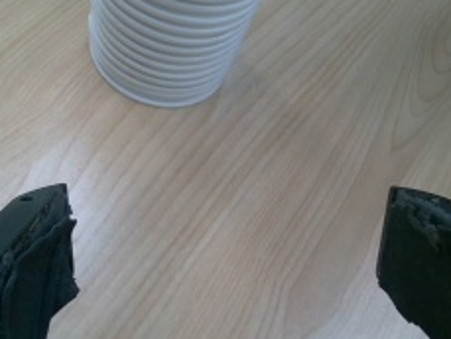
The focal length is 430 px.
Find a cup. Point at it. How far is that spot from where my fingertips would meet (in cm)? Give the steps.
Where the fingertips would meet: pixel (219, 233), depth ≈ 11.4 cm
Cup: pixel (170, 18), depth ≈ 15.9 cm
Forward = object depth - fingertip depth = 15.9 - 11.4 = 4.5 cm
Right of the fingertips ≈ -1.4 cm
Down from the fingertips ≈ -7.7 cm
Straight-line distance = √(forward² + right² + down²) = √(4.5² + (-1.4)² + (-7.7)²) = 9.0 cm
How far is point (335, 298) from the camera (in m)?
0.189
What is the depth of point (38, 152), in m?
0.185
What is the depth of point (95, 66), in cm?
20.6
